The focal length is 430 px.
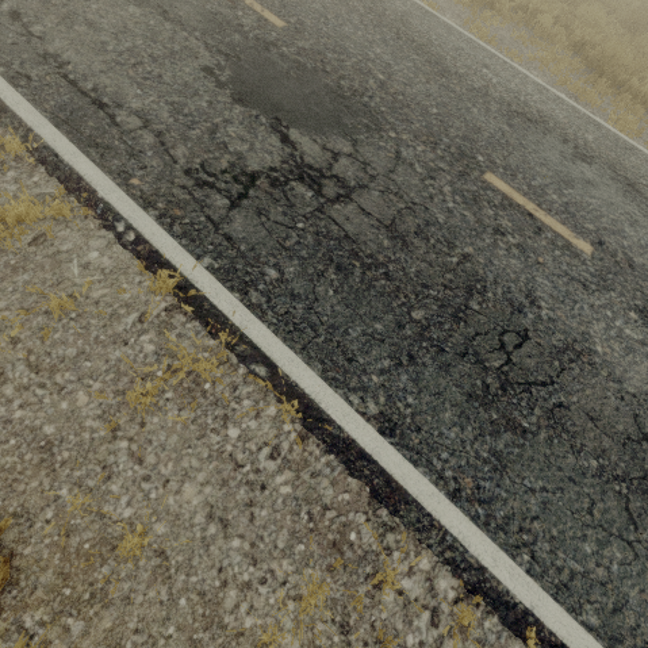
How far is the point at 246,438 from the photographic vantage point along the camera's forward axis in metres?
3.22

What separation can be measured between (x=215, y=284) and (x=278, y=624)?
2410 millimetres

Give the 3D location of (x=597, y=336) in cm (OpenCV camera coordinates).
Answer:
(271, 11, 446)

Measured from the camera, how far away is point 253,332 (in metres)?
3.50

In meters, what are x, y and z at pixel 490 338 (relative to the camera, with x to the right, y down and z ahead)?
(1.52, 0.12, 4.08)

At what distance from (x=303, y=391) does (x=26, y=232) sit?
8.68 feet

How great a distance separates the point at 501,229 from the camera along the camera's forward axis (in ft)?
16.0

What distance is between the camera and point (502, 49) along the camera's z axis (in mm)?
8142

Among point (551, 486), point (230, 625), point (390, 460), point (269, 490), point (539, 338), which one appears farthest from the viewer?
point (539, 338)

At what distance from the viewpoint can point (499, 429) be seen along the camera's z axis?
12.0 feet

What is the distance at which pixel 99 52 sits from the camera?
4537 mm

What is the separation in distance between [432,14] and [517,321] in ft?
21.7

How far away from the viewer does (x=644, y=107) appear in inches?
327

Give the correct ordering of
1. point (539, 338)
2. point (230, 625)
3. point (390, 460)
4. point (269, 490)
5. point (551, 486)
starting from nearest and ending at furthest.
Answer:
point (230, 625), point (269, 490), point (390, 460), point (551, 486), point (539, 338)

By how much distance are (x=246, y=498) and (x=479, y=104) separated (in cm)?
610

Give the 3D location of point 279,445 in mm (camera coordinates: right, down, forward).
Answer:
(-339, 893, 3263)

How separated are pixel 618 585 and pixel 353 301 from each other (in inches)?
111

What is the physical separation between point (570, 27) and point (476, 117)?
20.9 ft

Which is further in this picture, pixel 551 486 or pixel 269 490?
pixel 551 486

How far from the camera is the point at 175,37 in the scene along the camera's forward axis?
500cm

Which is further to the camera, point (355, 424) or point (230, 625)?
point (355, 424)

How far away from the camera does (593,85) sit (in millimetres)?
8427
